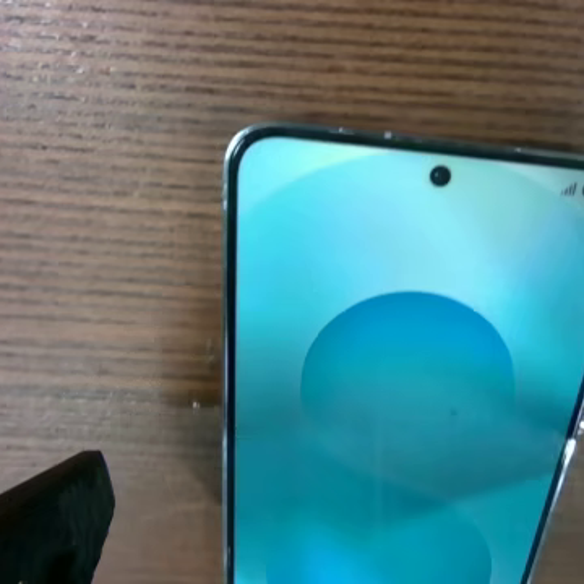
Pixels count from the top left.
Before approaching the phone at [429, 253], the arm must first move 1.1 centimeters to the right and 3.8 centimeters up.
The camera sees the phone at [429, 253] at a depth of 9.2 centimeters.
